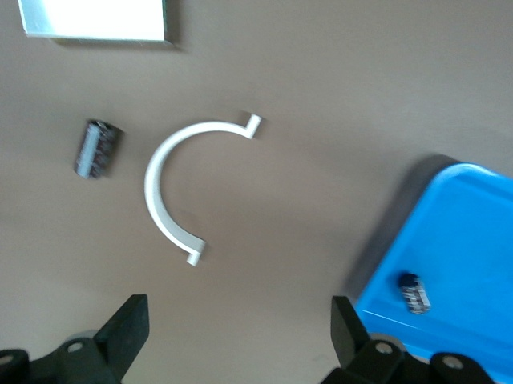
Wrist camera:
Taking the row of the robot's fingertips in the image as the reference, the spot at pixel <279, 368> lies below it.
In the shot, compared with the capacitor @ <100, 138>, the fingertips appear lower.
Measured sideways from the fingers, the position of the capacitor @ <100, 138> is 16 centimeters to the left.
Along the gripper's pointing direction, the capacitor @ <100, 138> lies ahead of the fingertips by 18 centimeters.
